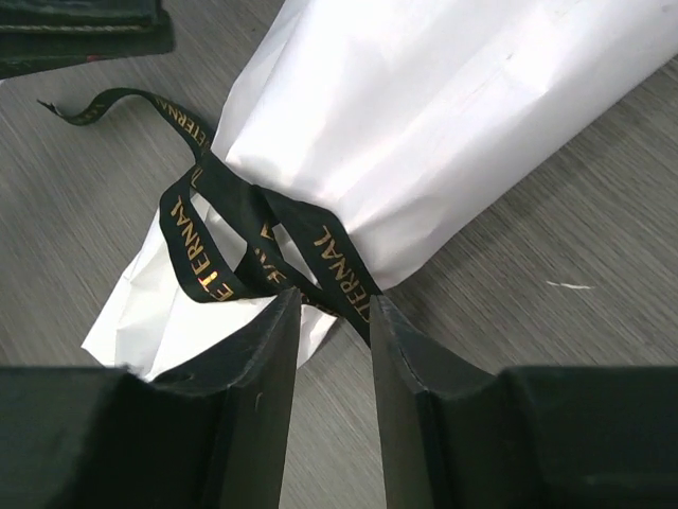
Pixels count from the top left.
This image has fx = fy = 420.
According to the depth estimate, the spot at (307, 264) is 18.9 cm from the camera.
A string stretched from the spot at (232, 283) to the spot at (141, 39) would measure 9.5 cm.
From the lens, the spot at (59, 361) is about 31.8 cm away.
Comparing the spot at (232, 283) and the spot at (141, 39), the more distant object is the spot at (232, 283).
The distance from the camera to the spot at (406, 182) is 18.5 cm.
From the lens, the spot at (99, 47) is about 13.4 cm away.
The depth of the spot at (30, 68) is 13.7 cm.
